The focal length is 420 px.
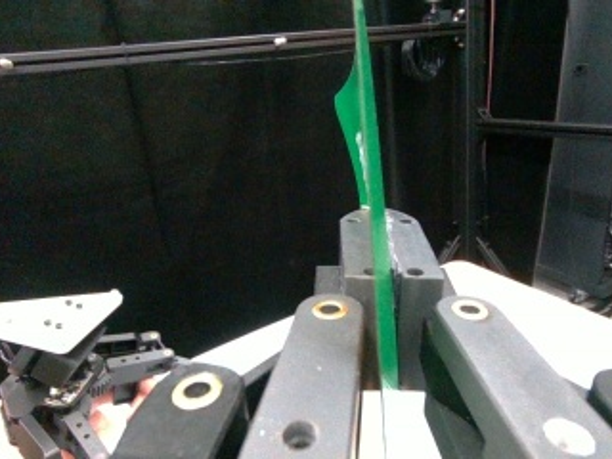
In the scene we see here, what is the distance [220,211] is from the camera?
3.677 ft

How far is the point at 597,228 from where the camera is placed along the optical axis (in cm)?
131.0

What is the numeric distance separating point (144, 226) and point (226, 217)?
202 millimetres

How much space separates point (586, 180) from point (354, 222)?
58.22 inches

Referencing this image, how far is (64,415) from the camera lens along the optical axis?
28.2 cm

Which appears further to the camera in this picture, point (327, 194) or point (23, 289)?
point (327, 194)

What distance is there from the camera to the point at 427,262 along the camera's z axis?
8.4cm

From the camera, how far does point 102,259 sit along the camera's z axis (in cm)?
102.7

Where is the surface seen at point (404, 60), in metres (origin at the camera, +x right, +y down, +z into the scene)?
(0.303, -0.518, 1.248)

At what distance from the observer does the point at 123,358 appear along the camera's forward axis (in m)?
0.334

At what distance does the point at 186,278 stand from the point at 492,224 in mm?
1075

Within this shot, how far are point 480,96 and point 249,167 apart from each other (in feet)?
2.583

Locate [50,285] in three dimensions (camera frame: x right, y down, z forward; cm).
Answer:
(-58.1, 12.9, 99.6)

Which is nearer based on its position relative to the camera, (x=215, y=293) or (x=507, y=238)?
(x=215, y=293)

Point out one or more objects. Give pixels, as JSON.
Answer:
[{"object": "pouch", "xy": [370, 192]}]

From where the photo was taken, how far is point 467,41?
4.041 feet

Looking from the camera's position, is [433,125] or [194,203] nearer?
[194,203]

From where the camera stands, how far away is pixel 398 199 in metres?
1.384
